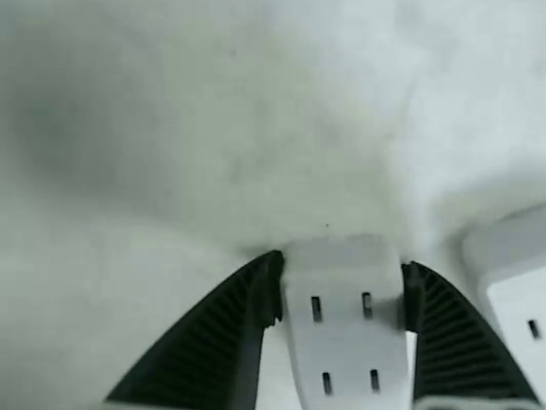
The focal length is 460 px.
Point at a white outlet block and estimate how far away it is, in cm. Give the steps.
Position in the image: (341, 349)
Endpoints: (288, 339), (404, 331)
Size in pixels = √((404 − 288)² + (339 − 331)²) = 116 px
Physical size ≈ 3.1 cm
Depth = focal length × physical size ÷ size in pixels = 460 × 3.1 ÷ 116 = 12.3 cm
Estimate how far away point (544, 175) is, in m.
0.119
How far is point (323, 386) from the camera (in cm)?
12.9
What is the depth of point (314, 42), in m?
0.106
